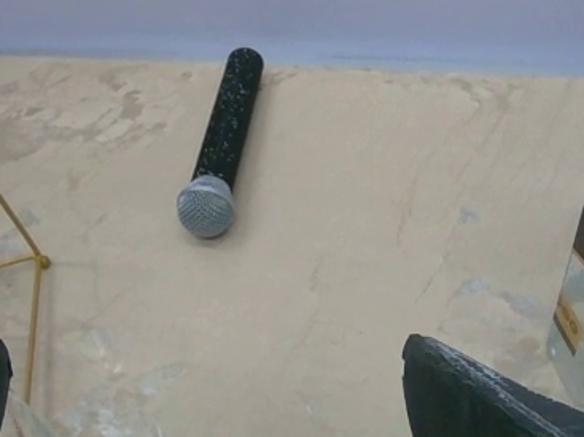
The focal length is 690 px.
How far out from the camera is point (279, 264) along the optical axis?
0.592 meters

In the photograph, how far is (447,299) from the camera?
55.0 centimetres

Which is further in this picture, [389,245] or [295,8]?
[295,8]

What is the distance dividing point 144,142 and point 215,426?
1.087ft

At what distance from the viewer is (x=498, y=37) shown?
2.337ft

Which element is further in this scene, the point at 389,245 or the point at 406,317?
the point at 389,245

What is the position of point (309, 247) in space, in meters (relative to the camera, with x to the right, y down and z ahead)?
(0.013, 0.025, 0.600)

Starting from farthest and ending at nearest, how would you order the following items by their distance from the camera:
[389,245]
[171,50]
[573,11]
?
[171,50]
[573,11]
[389,245]

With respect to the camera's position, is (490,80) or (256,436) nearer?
(256,436)

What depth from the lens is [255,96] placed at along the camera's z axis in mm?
704

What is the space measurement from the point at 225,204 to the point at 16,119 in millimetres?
333

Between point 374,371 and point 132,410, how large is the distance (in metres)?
0.189

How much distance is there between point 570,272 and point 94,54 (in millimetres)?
617

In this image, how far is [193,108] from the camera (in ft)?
2.419

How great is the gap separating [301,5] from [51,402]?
47.2 cm

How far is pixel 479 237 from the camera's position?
0.583 meters

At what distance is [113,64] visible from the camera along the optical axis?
2.658 feet

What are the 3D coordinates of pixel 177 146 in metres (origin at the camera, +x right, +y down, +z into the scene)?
(-0.118, -0.073, 0.704)

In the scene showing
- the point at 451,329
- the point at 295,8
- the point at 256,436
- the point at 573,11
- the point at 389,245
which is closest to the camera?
the point at 256,436

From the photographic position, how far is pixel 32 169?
71.8 centimetres

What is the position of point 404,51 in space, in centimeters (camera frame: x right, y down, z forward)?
(11.3, -17.1, 74.4)

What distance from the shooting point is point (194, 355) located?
1.796 feet

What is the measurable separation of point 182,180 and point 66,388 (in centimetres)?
23.2
